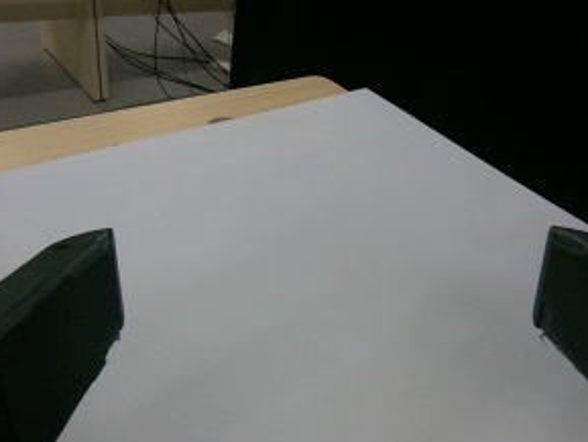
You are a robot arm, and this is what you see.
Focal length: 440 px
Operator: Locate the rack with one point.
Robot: This image doesn't seem to have a rack in it.
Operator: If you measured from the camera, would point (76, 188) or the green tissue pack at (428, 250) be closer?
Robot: No green tissue pack in view, so I can't say.
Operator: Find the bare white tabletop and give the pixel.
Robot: (300, 172)
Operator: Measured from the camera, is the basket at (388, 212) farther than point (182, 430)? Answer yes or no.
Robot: I don't see any basket in this image.
